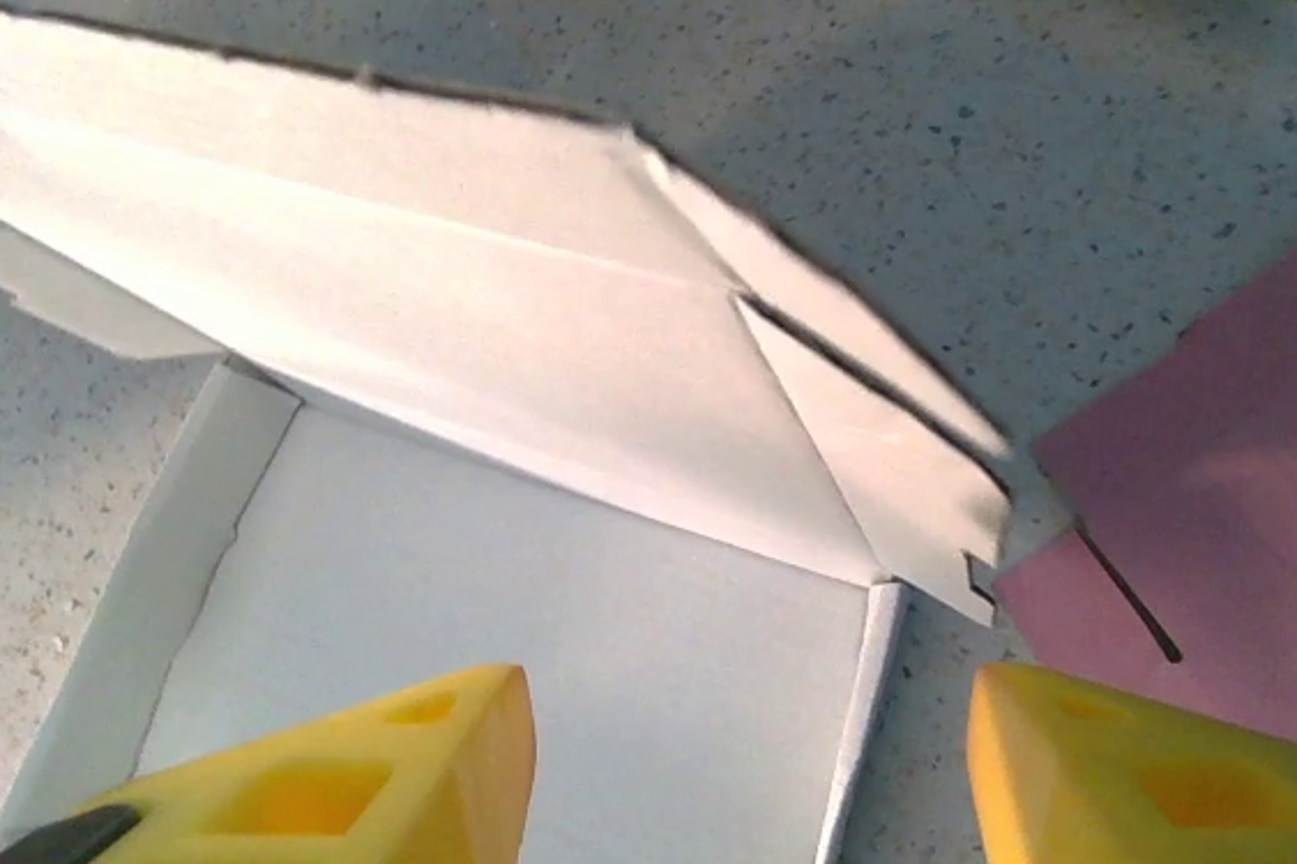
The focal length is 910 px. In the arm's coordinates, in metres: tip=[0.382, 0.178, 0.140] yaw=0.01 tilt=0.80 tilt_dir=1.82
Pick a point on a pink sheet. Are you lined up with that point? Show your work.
Pink sheet: at (1286, 505)
Going straight down, the gripper lands at: (876, 685)
Error right in the image ~ 0.086 m
Error up in the image ~ 0.034 m
Image right, in the arm's axes = (cos(yaw), sin(yaw)) = (cos(0.01), sin(0.01)) = (1.000, 0.010)
Image up, in the arm's axes = (-sin(yaw), cos(yaw)) = (-0.010, 1.000)
Move = error right * image right + error up * image up = 0.086 * (1.000, 0.010) + 0.034 * (-0.010, 1.000) = (0.086, 0.035) m
Goal = tip + move = (0.382, 0.178) + (0.086, 0.035) = (0.468, 0.213) m
Distance to move = sqrt(0.086**2 + 0.035**2) = 0.093 m
Lined up (within 0.02 m)? 0.093 >= 0.02, so no
